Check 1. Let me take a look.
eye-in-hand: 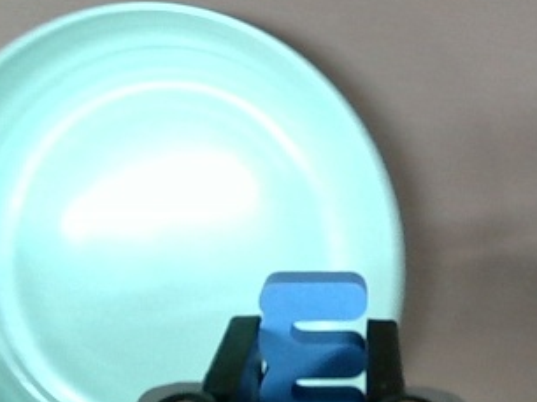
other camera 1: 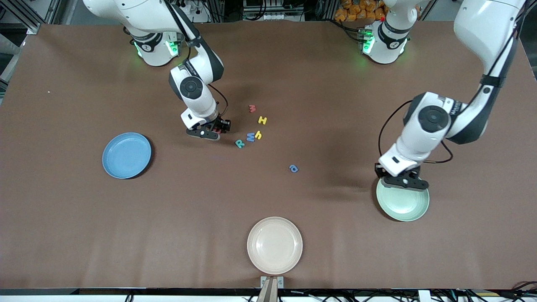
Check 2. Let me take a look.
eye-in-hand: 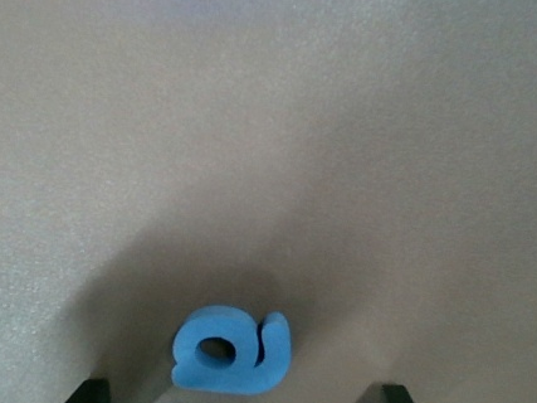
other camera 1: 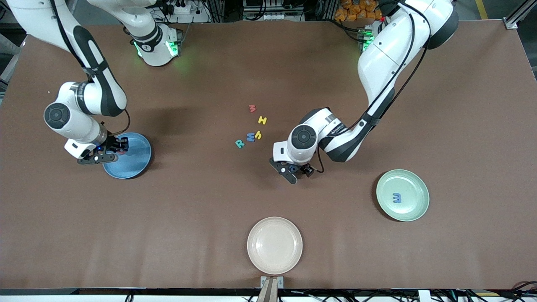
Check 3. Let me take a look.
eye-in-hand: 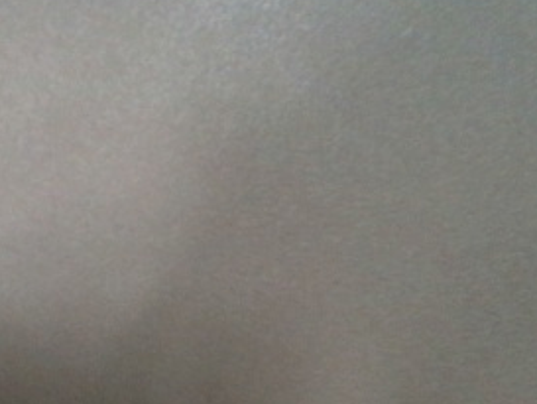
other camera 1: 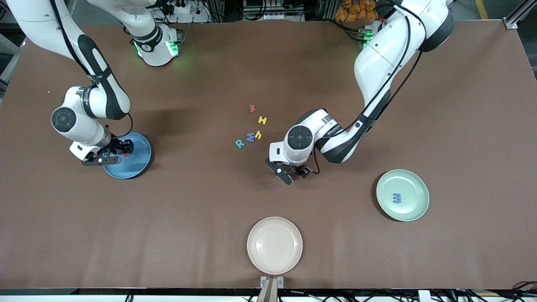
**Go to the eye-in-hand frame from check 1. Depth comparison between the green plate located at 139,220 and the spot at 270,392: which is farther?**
The green plate located at 139,220

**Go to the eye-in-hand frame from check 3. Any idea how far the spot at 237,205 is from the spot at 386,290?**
Roughly 0.032m

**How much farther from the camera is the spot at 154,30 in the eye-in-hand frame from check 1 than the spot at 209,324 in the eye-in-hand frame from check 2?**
0.137m

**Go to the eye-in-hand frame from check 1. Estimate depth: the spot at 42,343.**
Roughly 0.303m

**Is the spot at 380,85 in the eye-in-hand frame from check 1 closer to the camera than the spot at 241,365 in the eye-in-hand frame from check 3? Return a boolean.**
False

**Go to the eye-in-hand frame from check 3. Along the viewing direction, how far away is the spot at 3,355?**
Roughly 0.131m

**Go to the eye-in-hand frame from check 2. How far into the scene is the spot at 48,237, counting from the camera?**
Roughly 0.136m

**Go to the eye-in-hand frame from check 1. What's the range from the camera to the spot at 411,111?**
Roughly 0.269m

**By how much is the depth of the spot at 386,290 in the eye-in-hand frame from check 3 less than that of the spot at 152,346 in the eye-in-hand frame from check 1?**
0.150m

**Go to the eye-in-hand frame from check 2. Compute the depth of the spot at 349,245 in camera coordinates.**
Roughly 0.138m

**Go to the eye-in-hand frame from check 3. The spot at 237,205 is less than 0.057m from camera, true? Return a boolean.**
False

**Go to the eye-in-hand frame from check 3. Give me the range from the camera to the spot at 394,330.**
Roughly 0.145m

